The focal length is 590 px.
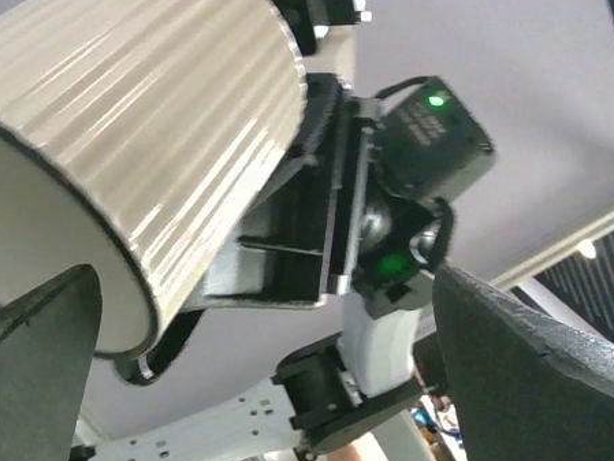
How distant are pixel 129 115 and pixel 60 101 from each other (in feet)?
0.046

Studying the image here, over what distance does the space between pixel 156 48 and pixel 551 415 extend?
0.351 ft

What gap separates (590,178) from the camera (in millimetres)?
878

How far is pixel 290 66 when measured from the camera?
170 millimetres

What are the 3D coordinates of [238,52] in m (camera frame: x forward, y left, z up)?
(0.151, 0.018, 0.046)

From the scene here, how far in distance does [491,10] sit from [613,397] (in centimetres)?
76.3

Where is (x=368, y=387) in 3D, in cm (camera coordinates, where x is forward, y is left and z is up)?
(53.6, -5.4, -14.0)

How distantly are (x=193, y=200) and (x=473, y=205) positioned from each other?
2.519ft

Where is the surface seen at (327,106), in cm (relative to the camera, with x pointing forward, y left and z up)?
(24.2, -0.8, 5.2)

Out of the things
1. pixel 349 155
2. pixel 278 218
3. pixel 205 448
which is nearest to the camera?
pixel 278 218

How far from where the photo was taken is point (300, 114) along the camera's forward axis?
7.05 inches

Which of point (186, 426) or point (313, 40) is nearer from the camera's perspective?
point (313, 40)

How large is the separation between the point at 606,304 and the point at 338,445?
168.53 inches

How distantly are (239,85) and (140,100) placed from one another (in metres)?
0.033

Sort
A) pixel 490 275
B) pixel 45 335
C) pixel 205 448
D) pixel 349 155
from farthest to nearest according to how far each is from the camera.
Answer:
pixel 490 275 → pixel 205 448 → pixel 349 155 → pixel 45 335

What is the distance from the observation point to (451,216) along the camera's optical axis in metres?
0.357

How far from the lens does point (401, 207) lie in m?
0.360

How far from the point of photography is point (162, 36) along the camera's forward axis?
134 mm

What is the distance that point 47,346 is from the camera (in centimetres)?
10.9

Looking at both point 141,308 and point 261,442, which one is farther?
point 261,442

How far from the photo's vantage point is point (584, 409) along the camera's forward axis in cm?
7.9

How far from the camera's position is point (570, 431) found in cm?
8.2

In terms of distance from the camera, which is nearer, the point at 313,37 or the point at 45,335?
the point at 45,335
